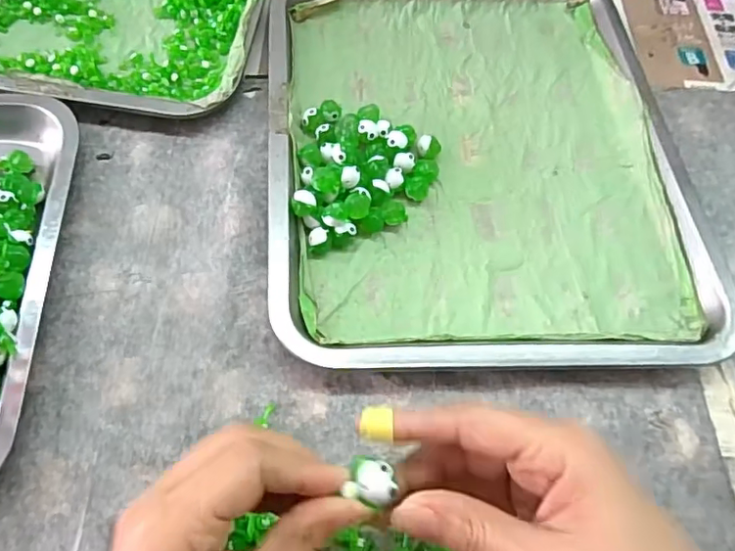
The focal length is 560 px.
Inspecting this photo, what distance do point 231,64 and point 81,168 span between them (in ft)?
0.417

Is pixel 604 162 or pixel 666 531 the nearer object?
pixel 666 531

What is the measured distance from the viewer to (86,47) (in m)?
0.391

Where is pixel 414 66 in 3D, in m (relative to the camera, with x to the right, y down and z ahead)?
(0.033, -0.159, 0.422)

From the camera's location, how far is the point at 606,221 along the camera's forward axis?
1.262 ft

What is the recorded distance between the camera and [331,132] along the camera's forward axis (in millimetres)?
374

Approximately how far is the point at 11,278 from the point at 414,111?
28.6 centimetres

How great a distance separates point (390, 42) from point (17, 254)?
306mm

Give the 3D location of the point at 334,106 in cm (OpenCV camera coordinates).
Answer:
(-2.5, -11.8, 38.2)

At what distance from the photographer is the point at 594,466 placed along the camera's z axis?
0.209 meters

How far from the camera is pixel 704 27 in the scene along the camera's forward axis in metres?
0.474

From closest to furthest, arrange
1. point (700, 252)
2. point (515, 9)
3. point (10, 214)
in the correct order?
point (10, 214), point (700, 252), point (515, 9)

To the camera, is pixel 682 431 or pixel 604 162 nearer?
pixel 682 431

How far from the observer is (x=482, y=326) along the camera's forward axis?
1.131ft

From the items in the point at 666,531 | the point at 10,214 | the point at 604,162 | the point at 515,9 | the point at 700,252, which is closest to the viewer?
the point at 666,531

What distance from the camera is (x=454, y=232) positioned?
0.369m

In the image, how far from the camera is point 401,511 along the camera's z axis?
0.212 metres

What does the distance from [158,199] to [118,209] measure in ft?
0.084

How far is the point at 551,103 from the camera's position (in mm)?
418

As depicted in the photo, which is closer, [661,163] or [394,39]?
[661,163]

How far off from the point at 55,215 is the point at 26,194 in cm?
3.3

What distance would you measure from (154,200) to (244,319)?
0.103 meters

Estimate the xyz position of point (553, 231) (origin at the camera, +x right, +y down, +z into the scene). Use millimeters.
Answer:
(114, -30, 376)
